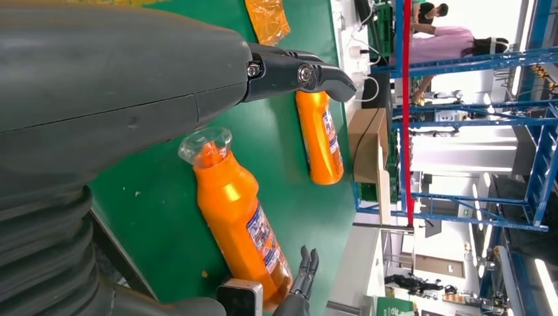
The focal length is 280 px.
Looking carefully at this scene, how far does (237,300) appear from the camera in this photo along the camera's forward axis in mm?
335

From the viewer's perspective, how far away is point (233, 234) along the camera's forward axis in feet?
1.127

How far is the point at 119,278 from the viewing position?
27.7cm
